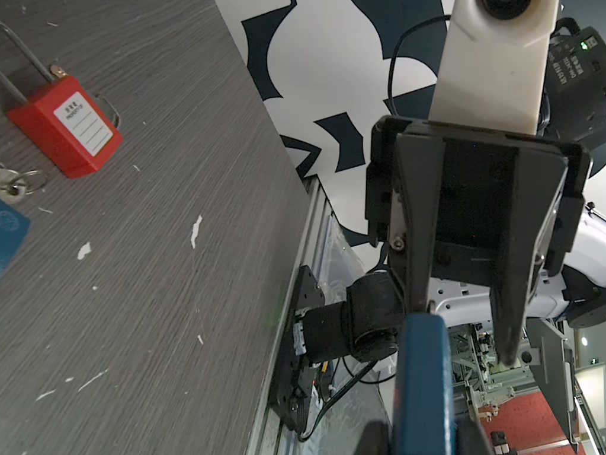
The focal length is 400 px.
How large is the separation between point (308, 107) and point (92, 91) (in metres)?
0.393

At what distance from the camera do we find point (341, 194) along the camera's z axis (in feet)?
2.520

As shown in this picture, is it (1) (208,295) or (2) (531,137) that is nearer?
(2) (531,137)

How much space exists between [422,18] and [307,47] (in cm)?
18.2

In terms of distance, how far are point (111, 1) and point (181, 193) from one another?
15.3cm

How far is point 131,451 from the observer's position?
0.290 meters

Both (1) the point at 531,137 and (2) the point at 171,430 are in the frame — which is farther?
(2) the point at 171,430

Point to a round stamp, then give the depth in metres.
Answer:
[9, 222], 0.247 metres

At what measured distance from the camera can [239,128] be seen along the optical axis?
53.1cm

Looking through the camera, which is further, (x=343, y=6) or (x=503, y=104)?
(x=343, y=6)

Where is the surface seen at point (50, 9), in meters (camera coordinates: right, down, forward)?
(-0.161, -0.138, 0.323)

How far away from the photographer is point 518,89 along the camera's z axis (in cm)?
14.4

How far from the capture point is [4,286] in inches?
9.93

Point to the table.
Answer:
(131, 352)

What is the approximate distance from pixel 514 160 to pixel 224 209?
0.349 m

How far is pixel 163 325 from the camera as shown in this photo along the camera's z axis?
33.9 centimetres

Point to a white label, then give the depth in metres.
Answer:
(82, 121), 0.292 metres

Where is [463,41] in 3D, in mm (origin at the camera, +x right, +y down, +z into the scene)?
(61, -67, 140)

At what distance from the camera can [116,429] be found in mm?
285

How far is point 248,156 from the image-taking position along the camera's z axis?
1.743 feet
